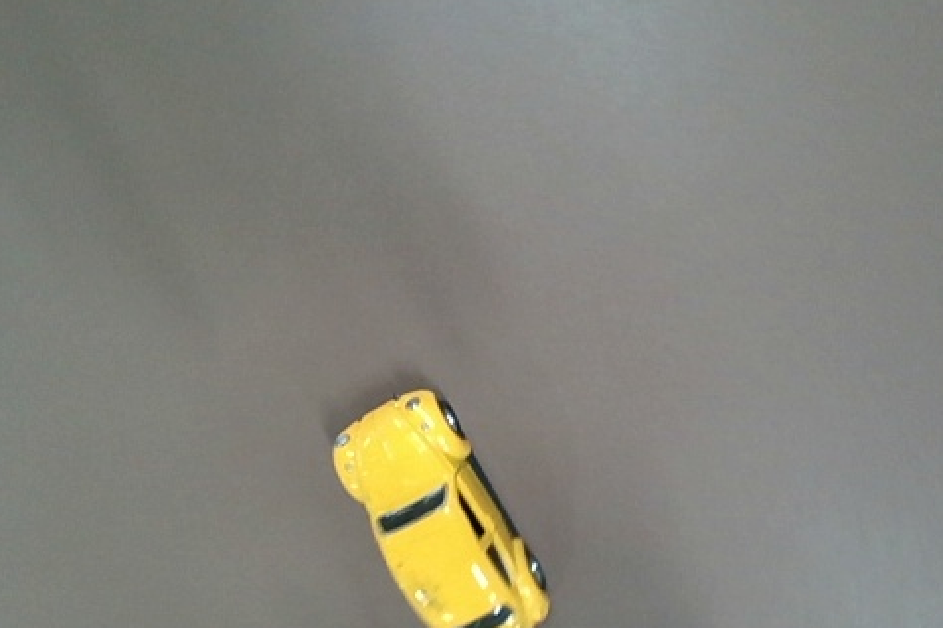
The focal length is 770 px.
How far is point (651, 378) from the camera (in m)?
0.287
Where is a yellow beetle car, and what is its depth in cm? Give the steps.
Pixel: (455, 551)
Edges: (386, 559), (496, 497)
Size in the image = sqrt((496 - 386)^2 + (559 - 497)^2) = 126 px
Actual size: about 4.7 cm
Depth = focal length * actual size / size in the image = 770 * 4.7 / 126 = 28.7 cm
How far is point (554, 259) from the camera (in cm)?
28.4
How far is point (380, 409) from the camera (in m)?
0.281
